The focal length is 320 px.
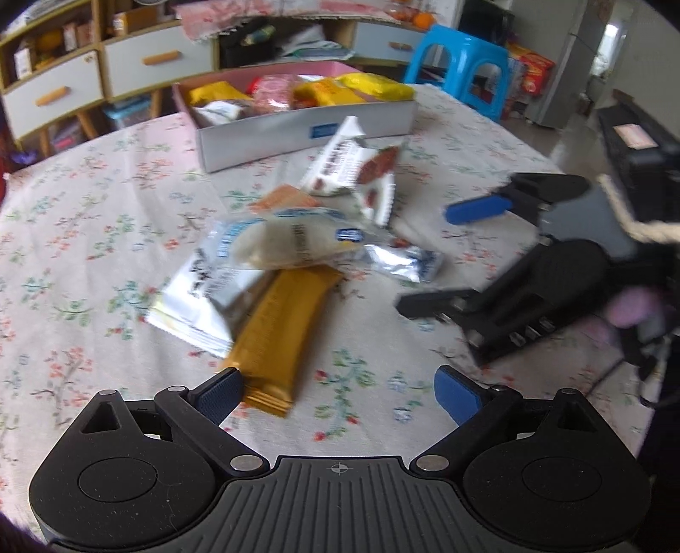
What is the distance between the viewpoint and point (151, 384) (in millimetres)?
149

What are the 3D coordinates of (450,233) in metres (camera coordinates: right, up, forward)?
(0.090, 0.050, 0.248)

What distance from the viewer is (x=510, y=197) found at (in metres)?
0.202

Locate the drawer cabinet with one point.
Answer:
[85, 81]

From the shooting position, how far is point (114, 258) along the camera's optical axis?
19.5 centimetres

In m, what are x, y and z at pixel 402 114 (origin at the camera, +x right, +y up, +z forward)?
(0.072, 0.209, 0.323)

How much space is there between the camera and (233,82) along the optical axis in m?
0.353

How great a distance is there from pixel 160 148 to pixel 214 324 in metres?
0.255

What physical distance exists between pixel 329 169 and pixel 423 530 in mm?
234

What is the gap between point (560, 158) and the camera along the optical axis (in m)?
1.526

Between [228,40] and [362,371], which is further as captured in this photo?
[228,40]

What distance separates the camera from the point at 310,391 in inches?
6.33

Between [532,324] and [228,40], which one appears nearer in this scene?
[532,324]

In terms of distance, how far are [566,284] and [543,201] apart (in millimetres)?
87

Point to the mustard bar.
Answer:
[276, 336]

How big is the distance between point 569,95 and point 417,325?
2.443 meters

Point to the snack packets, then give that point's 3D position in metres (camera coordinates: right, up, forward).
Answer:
[272,251], at (-0.037, 0.023, 0.170)

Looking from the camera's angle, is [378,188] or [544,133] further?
[544,133]

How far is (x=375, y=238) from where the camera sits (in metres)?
0.208

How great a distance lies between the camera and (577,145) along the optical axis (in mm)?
1829
